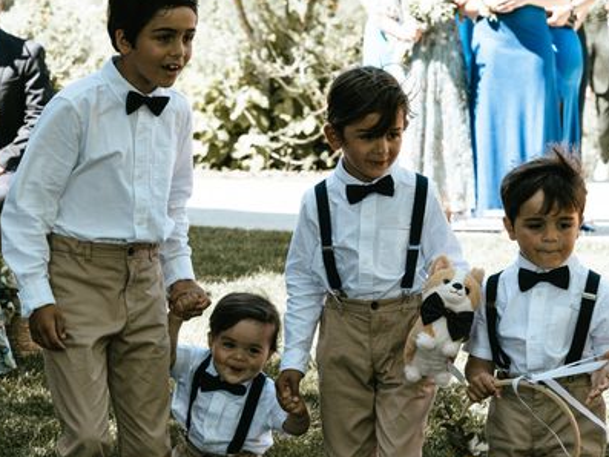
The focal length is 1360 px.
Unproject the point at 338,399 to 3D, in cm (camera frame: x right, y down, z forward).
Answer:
(9, 43, 344)

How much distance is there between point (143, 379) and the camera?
348 cm

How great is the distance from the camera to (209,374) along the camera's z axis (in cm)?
383

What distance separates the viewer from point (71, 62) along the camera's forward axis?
1874 cm

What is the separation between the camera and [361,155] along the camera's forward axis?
11.1 feet

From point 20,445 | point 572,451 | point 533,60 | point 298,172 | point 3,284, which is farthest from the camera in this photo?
point 298,172

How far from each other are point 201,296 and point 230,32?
13.1 meters

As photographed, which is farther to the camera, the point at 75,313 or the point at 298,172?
the point at 298,172

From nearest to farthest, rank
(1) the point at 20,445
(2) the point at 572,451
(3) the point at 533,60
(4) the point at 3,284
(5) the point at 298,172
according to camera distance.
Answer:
(2) the point at 572,451, (1) the point at 20,445, (4) the point at 3,284, (3) the point at 533,60, (5) the point at 298,172

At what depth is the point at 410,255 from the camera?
344 cm

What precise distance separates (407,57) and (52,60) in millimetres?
10012

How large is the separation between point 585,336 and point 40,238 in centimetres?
134

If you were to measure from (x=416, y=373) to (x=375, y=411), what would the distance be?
25cm

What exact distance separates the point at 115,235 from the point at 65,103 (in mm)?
349

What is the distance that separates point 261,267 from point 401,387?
5.17 m

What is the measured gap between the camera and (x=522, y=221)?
327 cm

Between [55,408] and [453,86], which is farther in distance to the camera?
[453,86]

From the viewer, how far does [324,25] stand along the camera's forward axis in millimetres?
15478

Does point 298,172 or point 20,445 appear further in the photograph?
point 298,172

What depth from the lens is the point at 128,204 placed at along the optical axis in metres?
3.41

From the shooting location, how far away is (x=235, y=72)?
15485 millimetres

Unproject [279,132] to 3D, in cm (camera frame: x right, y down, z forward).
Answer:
(-27, -106, 1511)

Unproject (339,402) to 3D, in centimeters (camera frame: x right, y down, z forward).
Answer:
(9, 44, 344)
